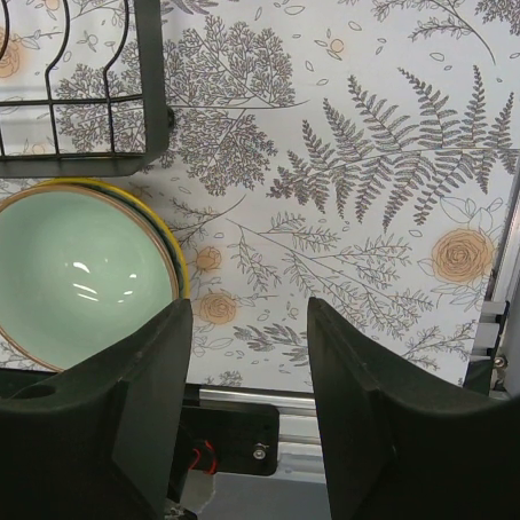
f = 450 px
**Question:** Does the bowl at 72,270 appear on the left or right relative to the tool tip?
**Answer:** left

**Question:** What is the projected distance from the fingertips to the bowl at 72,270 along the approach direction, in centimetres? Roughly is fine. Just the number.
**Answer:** 9

